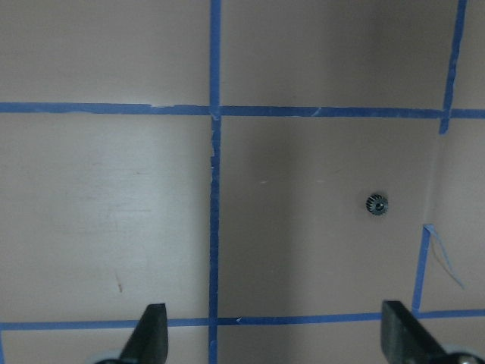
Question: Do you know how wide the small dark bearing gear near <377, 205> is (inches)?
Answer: Approximately 0.9 in.

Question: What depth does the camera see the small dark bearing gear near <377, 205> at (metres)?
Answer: Maybe 0.387 m.

